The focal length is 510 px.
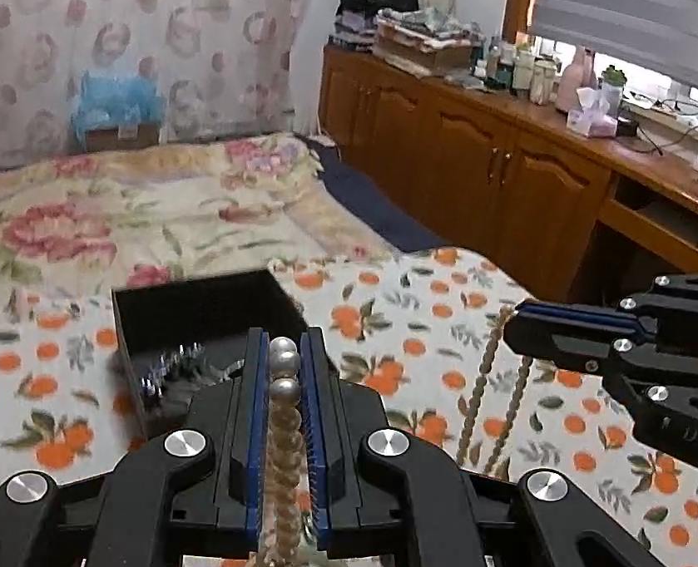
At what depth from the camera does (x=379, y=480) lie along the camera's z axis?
0.262 ft

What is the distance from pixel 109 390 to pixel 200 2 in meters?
1.982

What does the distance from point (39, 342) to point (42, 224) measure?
0.829 m

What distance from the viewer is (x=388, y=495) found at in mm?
78

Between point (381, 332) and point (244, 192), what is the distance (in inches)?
37.54

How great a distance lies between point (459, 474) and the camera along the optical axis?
0.253 ft

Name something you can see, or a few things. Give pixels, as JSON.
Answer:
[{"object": "tan beaded strand", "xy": [479, 388]}]

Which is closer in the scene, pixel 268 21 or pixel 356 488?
pixel 356 488

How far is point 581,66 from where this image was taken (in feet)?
4.843

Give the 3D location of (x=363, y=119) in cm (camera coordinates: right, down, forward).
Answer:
(7.4, -71.5, 216.2)

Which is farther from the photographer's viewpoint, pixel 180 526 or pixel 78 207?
pixel 78 207

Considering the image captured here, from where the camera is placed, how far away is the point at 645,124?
1.477m

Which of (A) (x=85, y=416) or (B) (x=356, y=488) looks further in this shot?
(A) (x=85, y=416)

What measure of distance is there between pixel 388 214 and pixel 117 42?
136.9 cm

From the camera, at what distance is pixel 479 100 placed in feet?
5.289

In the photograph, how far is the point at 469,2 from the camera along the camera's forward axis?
6.472 feet

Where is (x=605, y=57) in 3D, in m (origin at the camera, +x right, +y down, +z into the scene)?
(0.995, -0.802, 1.619)

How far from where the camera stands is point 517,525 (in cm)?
7.2
